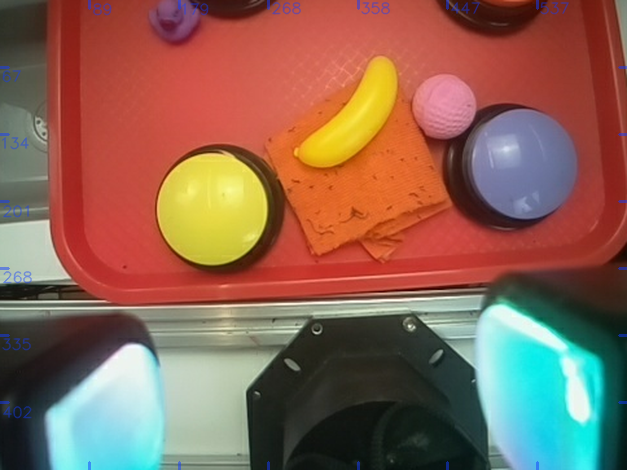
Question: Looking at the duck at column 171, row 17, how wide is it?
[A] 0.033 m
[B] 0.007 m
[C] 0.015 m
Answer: A

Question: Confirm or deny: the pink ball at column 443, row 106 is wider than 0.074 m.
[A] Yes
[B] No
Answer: B

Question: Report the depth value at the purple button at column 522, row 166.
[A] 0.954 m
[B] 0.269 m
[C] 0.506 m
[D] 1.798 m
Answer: B

